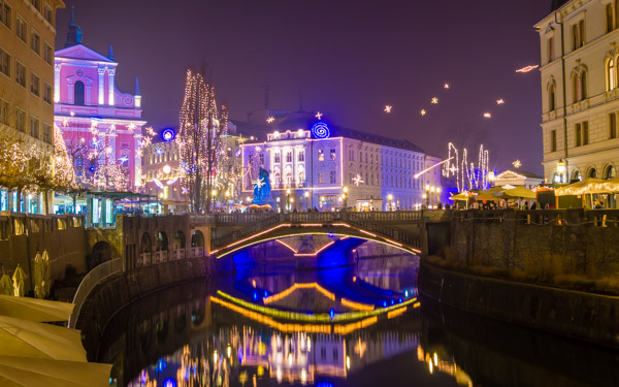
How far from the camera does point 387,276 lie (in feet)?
249

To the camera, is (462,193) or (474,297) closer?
(474,297)

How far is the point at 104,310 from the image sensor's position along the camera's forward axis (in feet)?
131

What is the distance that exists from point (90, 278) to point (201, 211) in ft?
132

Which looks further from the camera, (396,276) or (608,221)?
(396,276)

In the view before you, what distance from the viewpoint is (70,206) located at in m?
78.6

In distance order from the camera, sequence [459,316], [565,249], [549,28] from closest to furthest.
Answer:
[565,249] → [459,316] → [549,28]

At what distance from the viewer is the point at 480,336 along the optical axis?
37.8 meters

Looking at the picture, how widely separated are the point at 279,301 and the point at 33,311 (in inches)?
1557

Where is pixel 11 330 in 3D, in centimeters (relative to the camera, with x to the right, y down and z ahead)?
(-556, 256, 1312)

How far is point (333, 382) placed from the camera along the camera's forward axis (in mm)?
32031

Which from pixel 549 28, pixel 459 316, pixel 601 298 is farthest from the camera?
pixel 549 28

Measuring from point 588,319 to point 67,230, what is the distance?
107 ft

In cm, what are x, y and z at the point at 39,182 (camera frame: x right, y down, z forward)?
(-1696, -71, 4419)

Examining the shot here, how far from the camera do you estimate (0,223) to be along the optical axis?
2911cm

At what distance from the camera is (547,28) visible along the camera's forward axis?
2124 inches

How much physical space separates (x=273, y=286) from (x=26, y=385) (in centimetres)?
5703

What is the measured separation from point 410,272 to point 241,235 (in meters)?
20.6

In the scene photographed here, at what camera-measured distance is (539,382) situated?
2944 centimetres

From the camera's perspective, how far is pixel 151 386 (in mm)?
30734

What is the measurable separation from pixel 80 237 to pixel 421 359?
28.1 metres

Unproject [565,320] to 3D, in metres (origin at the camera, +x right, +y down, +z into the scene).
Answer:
(12.12, 6.00, 33.22)

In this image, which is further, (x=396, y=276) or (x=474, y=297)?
(x=396, y=276)
